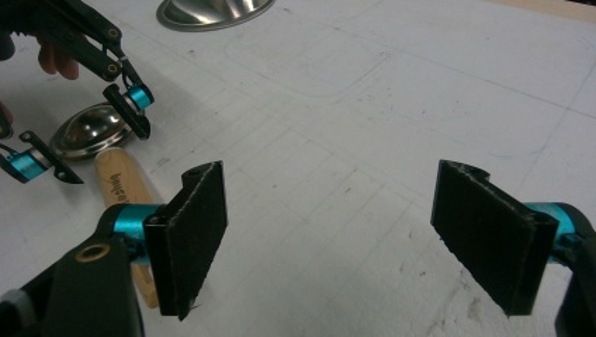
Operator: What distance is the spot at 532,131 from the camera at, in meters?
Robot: Approximately 0.199 meters
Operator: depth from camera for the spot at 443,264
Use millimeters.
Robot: Approximately 151 millimeters
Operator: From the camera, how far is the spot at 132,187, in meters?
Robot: Approximately 0.173 meters
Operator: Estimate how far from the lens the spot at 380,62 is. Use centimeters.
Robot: Approximately 26.3 centimeters
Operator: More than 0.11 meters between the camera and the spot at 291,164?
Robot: Yep
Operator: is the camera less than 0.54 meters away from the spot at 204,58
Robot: Yep
